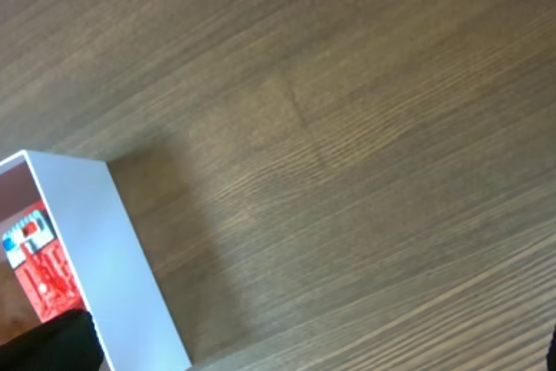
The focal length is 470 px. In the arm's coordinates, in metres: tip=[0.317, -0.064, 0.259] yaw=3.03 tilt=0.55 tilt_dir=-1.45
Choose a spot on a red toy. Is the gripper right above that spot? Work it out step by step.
Red toy: pixel (32, 245)
Where the gripper would land: (372, 244)
Error right in the image: about -0.243 m
Error up in the image: about -0.001 m
Image right, in the arm's axes = (cos(yaw), sin(yaw)) = (cos(3.03), sin(3.03)) = (-0.994, 0.111)
Image up, in the arm's axes = (-sin(yaw), cos(yaw)) = (-0.111, -0.994)
Move = error right * image right + error up * image up = -0.243 * (-0.994, 0.111) + (-0.001) * (-0.111, -0.994) = (0.242, -0.026) m
Goal = tip + move = (0.317, -0.064) + (0.242, -0.026) = (0.559, -0.090) m
Length of the move = sqrt(0.242^2 + (-0.026)^2) = 0.243 m
Lined up (within 0.02 m)? 0.243 >= 0.02, so no
